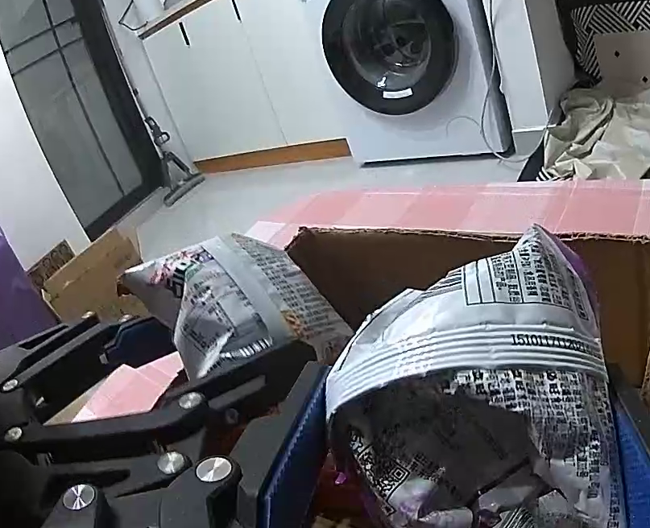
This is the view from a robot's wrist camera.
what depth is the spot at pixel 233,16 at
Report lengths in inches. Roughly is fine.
92
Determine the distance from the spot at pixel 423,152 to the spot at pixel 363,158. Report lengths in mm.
327
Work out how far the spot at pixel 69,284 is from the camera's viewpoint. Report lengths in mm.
1555
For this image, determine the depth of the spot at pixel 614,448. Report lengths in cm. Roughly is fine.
8
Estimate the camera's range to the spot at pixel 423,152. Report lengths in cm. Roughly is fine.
211
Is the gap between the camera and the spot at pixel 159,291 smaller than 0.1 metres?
No.
